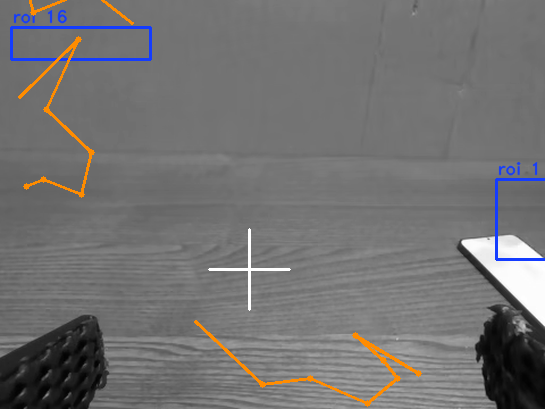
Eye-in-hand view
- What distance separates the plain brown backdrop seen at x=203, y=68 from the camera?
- 56.0 cm
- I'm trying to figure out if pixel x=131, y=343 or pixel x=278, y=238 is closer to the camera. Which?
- Pixel x=131, y=343
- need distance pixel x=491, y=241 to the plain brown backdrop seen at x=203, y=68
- 45.4 cm
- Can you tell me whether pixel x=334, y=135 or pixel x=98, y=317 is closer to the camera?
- Pixel x=98, y=317
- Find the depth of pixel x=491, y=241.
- 40.2 cm
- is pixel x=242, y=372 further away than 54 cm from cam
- No
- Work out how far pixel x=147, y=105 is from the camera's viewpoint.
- 58.5 cm
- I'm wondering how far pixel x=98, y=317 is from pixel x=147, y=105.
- 37.4 cm
